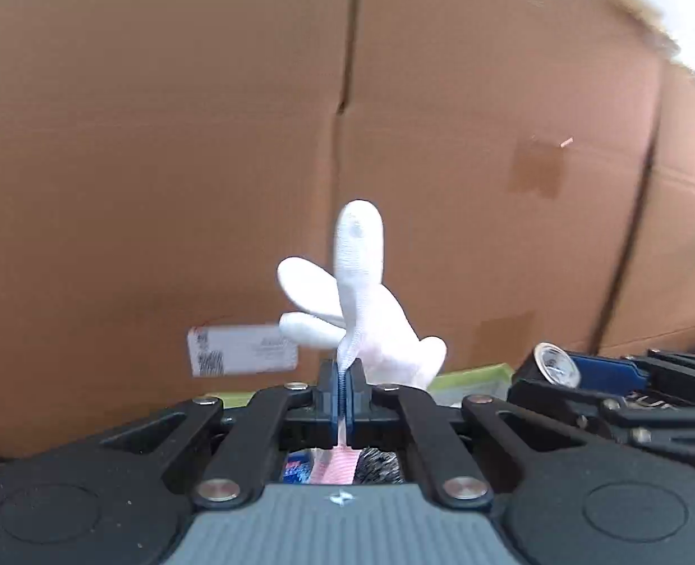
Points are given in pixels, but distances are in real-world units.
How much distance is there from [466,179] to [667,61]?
11.79 inches

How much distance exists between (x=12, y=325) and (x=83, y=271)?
8.2 cm

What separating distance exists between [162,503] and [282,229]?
0.22 meters

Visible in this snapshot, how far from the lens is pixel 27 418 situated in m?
0.27

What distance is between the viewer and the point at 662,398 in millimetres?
167

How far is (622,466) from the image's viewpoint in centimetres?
5.7

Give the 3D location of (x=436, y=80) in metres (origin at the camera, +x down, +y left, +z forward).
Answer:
(-0.132, -0.059, 0.248)

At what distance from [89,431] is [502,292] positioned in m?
0.38

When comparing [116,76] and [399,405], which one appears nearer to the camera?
[399,405]

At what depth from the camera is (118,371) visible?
27.3 cm

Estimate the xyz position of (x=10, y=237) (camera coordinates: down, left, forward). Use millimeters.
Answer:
(-27, 224, 210)

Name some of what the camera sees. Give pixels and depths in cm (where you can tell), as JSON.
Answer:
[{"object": "white glove", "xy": [363, 302]}, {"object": "tall cardboard box", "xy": [178, 111], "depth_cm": 21.4}]

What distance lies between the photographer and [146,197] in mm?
229

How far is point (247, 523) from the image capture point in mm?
51

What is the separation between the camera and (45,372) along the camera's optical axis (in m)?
0.26

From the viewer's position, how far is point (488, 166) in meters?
0.29

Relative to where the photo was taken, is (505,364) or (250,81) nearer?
(250,81)

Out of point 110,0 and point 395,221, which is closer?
point 110,0
